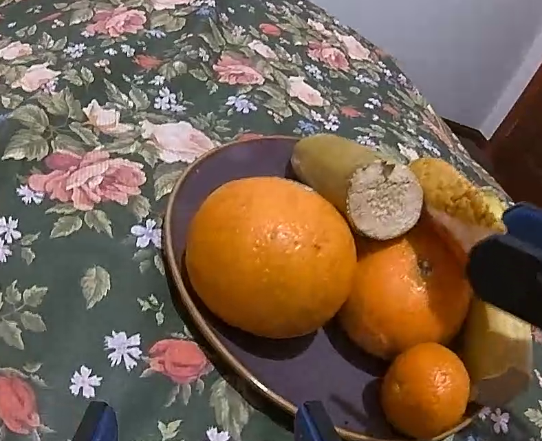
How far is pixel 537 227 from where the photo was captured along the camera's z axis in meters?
0.123

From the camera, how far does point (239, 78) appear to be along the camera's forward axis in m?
0.365

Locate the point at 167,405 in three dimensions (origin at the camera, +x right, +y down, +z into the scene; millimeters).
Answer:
(-35, 64, 134)

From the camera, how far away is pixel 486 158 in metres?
2.181

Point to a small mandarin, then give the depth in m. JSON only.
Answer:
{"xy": [426, 388], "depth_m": 0.140}

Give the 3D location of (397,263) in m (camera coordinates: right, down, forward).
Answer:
(0.052, 0.016, 0.167)

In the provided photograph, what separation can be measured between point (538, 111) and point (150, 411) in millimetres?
2362

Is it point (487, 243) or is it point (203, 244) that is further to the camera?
point (203, 244)

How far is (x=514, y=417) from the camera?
191 mm

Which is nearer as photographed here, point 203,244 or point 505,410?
point 203,244

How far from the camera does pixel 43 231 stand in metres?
0.166

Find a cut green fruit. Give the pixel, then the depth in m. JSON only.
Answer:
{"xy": [382, 198], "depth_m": 0.162}

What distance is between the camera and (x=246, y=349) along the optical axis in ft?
0.511

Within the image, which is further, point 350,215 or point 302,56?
point 302,56

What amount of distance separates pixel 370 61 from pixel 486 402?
487mm

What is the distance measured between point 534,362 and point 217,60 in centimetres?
35.2

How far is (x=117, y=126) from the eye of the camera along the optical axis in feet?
0.862

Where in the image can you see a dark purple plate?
(242,170)

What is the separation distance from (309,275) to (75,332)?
3.45 inches

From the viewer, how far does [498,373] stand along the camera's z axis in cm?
15.1

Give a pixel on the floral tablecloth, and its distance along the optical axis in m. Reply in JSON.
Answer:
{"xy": [0, 273], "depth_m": 0.139}
